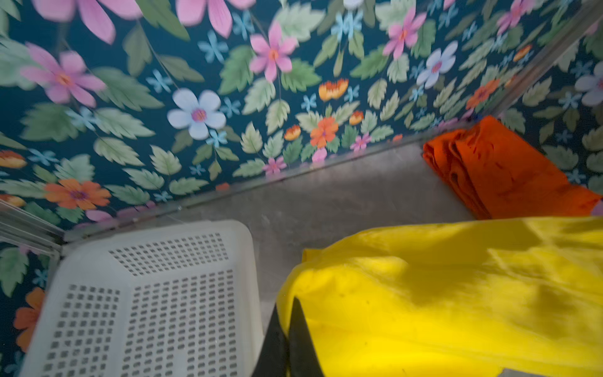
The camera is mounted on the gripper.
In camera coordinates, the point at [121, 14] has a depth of 22.6 centimetres.
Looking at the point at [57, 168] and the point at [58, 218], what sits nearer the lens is the point at [57, 168].
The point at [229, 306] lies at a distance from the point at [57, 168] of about 34.5 centimetres.
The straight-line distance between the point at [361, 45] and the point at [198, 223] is 38.6 centimetres.
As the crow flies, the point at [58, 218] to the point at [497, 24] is 94.2 centimetres.
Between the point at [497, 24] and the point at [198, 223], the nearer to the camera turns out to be the point at [198, 223].
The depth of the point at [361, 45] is 35.7 centimetres.
